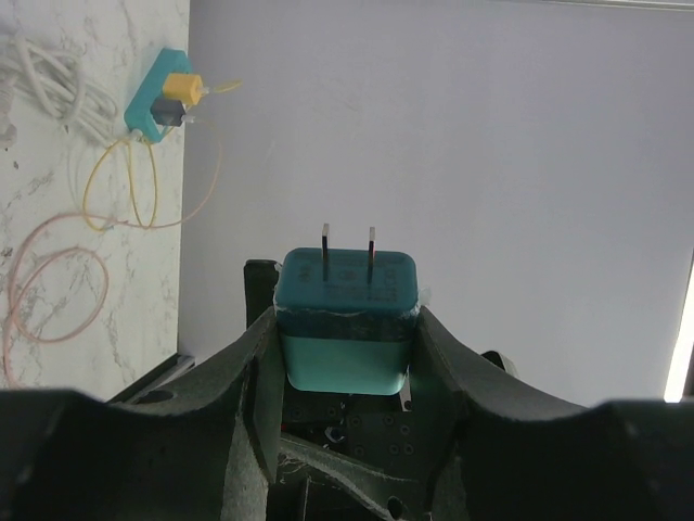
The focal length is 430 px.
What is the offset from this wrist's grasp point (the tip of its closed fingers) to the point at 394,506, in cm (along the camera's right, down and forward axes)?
(1.9, 8.4, 2.8)

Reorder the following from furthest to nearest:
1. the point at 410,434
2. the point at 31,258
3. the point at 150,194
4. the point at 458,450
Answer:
the point at 150,194 > the point at 31,258 > the point at 410,434 > the point at 458,450

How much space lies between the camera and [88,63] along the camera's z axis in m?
0.484

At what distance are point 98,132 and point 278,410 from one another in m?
0.466

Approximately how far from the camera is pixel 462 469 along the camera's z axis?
77 mm

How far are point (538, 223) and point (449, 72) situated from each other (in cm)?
31.5

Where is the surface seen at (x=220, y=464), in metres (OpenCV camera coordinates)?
(-0.022, 0.034, 0.071)

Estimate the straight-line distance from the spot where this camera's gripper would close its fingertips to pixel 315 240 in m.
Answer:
0.668

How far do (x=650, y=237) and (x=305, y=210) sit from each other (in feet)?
2.078

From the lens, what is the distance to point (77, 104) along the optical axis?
41.7 centimetres

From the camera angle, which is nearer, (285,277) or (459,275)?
(285,277)

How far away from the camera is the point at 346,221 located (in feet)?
2.629

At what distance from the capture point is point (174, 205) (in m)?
0.719

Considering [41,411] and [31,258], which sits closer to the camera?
[41,411]

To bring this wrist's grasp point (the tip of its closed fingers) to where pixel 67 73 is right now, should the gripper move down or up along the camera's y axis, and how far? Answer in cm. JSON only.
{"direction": "up", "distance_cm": 20.3}

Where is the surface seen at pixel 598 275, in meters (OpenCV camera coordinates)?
(0.452, 0.024, 0.781)

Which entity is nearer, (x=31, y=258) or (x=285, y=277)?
(x=285, y=277)

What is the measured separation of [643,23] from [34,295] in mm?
979

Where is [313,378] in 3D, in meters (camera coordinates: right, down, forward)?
(-0.013, 0.037, 0.136)

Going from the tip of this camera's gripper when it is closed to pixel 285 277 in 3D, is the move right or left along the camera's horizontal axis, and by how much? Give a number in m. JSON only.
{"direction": "left", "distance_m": 0.018}

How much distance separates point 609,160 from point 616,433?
85.8cm

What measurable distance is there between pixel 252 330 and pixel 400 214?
0.693 m

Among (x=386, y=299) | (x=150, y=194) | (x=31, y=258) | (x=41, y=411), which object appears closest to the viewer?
(x=41, y=411)

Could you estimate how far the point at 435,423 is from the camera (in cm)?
10.1

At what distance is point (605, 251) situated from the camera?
0.774 metres

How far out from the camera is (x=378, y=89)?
76.5cm

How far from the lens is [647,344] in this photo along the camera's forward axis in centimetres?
79.2
